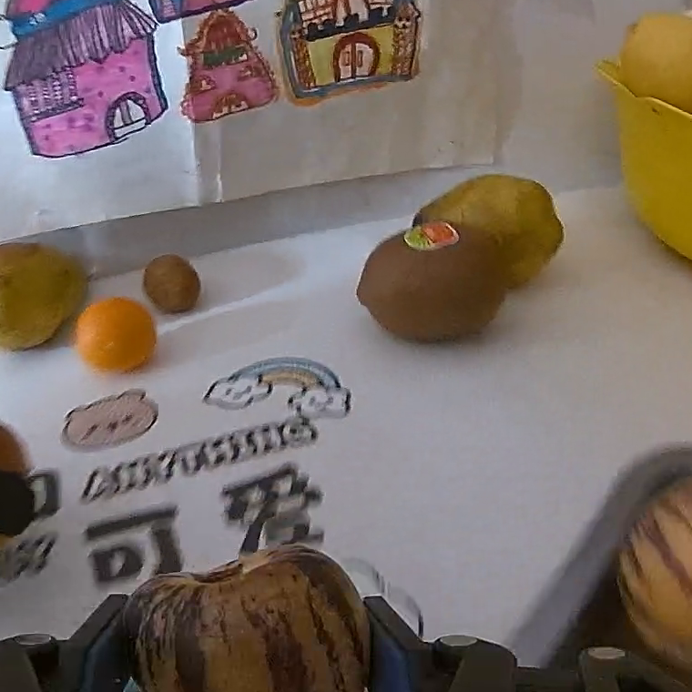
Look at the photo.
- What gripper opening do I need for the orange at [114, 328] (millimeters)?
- About 34 millimeters across.
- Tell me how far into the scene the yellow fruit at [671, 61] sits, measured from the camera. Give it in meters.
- Depth: 0.227 meters.
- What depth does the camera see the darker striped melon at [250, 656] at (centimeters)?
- It's about 10.9 centimeters away.
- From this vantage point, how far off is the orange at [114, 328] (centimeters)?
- The orange at [114, 328] sits about 27.9 centimeters away.
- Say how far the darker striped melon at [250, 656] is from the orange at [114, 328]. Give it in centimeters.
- About 19.8 centimeters, straight-line.
